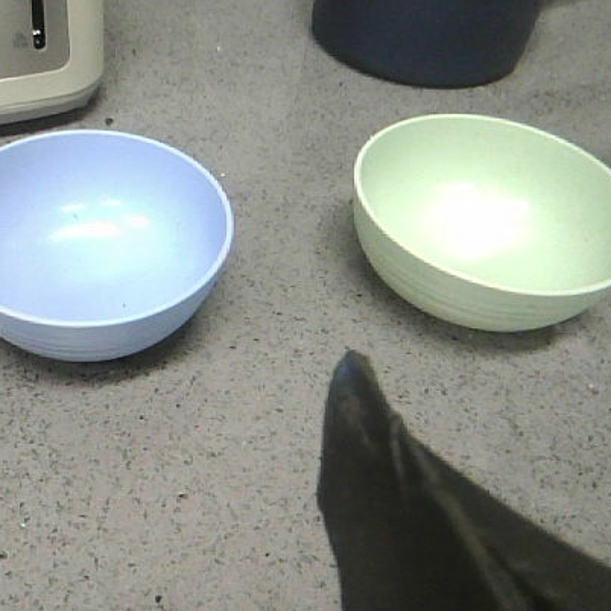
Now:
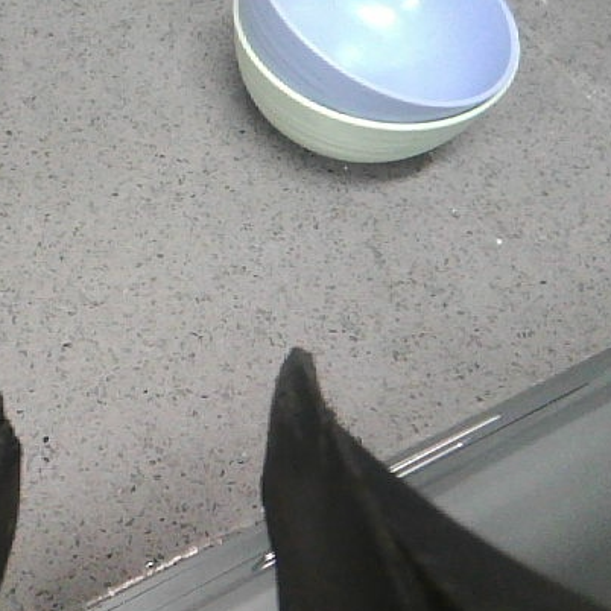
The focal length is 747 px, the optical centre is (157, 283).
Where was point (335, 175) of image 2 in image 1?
[459, 343]
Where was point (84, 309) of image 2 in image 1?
[200, 459]
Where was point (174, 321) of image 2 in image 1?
[296, 479]
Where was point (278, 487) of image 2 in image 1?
on the gripper
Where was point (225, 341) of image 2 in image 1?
hidden
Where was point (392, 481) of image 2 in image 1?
on the gripper
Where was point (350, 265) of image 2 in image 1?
[484, 434]
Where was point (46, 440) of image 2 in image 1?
[158, 599]
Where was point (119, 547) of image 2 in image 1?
out of view
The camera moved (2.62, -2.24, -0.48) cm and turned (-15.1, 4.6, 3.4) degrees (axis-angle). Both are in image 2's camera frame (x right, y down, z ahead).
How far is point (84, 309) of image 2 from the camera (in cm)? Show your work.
In image 1: (200, 459)
Lens distortion: small
Without the rotation = (200, 459) rotated by (15.1, -4.6, -3.4) degrees = (144, 258)
Shift in x = 144 − 84 = 60 px
Pixels from centre = 144 − 157 = -13 px
Depth = (focal length × move right − pixels from centre × move ahead) / shift = (747 × 2.62 − (-13) × (-0.48)) / 60 = (1957.14 − 6.24) / 60 = 1950.9 / 60 = 32.5 cm
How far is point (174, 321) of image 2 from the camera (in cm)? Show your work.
In image 1: (296, 479)
Lens distortion: small
Without the rotation = (296, 479) rotated by (15.1, -4.6, -3.4) degrees = (236, 270)
Shift in x = 236 − 174 = 62 px
Pixels from centre = 236 − 157 = 79 px
Depth = (focal length × move right − pixels from centre × move ahead) / shift = (747 × 2.62 − 79 × (-0.48)) / 62 = (1957.14 − (-37.92)) / 62 = 1995.06 / 62 = 32.2 cm
